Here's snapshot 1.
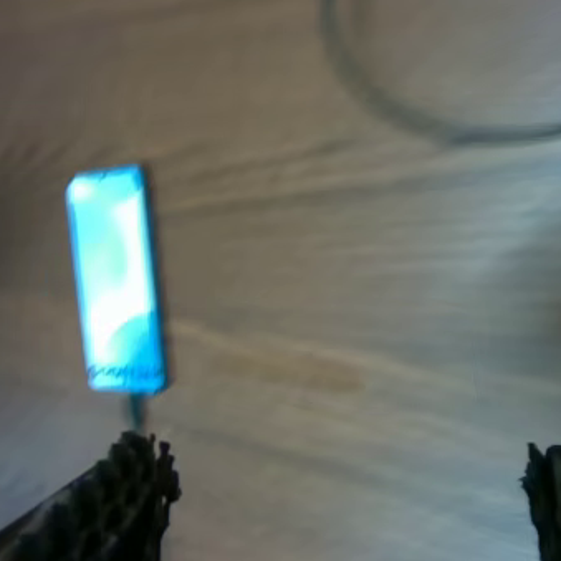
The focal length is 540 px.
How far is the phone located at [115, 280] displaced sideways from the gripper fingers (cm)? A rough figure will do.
left 18 cm
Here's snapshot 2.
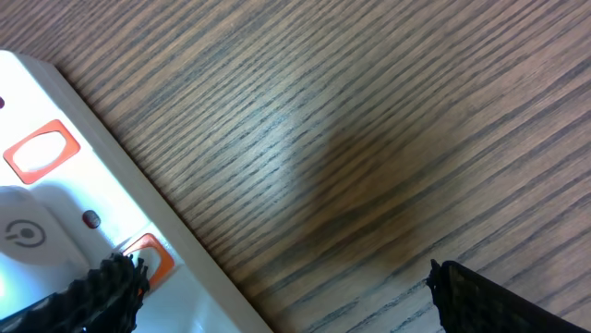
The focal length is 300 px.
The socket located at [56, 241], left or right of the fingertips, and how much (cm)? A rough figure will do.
left 7 cm
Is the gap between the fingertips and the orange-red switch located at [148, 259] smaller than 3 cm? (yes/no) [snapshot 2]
no
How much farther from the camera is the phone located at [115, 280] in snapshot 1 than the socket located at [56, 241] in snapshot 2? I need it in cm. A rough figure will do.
29 cm
